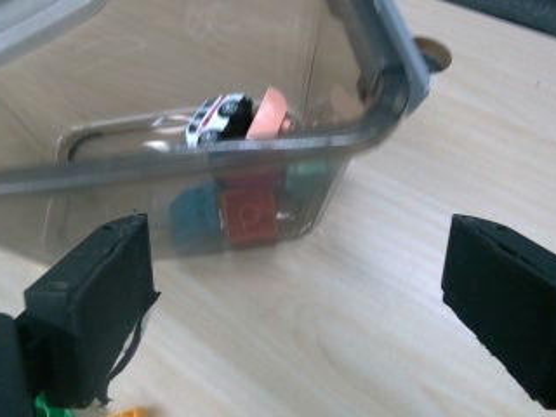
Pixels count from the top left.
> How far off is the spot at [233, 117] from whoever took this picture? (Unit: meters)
0.250 m
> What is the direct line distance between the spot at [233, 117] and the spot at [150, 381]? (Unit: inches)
6.7 in
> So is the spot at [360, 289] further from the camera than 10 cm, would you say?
Yes
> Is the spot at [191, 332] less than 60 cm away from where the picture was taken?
Yes
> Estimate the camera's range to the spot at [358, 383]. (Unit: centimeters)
21.8 cm
